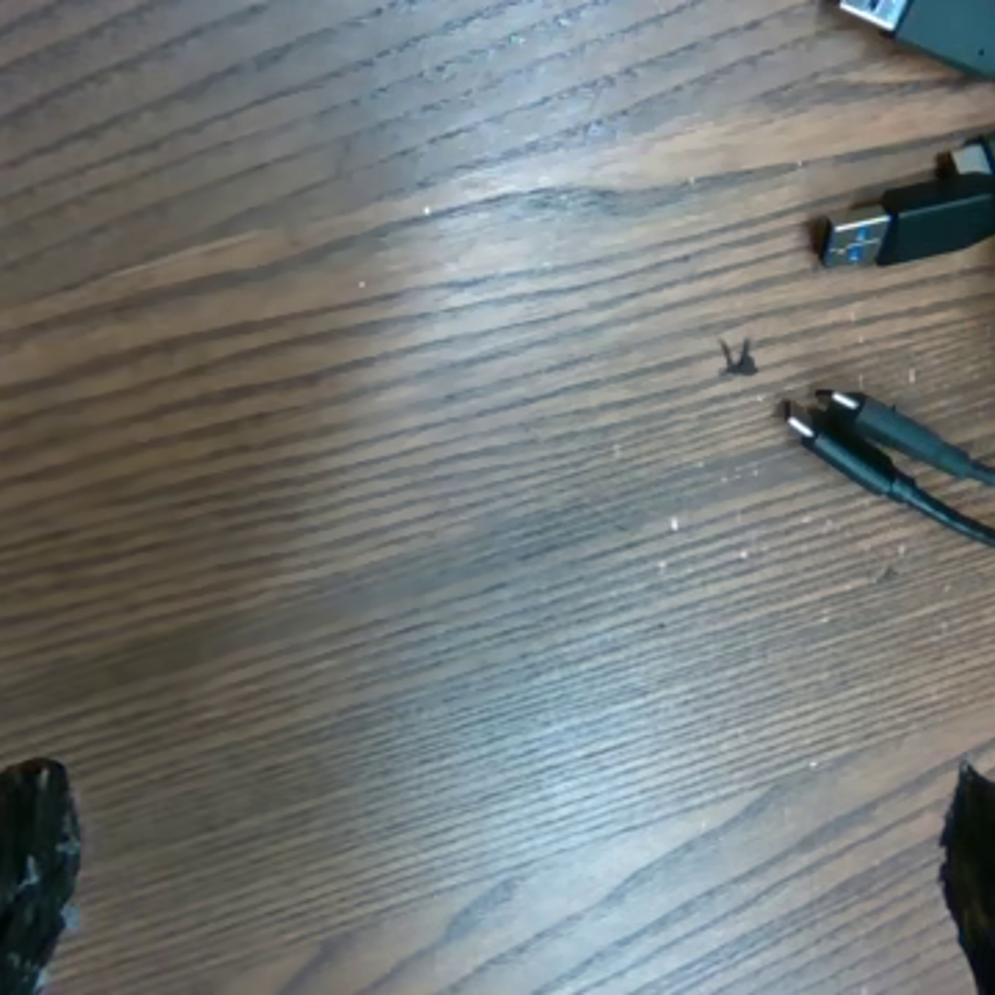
[request] Is a left pan the correct fix for the USB plug at 896,228 being off-centre?
[reply] no
[request] Which of right or left would make the claim 'the USB plug at 896,228 isn't on the gripper's ___' a lie, judging by the camera view?
[reply] right
[request] To crop the thin silver-tipped plug at 844,446 out of the photo while keeping the USB plug at 896,228, which edge should you trim from: top or bottom?
[reply] bottom
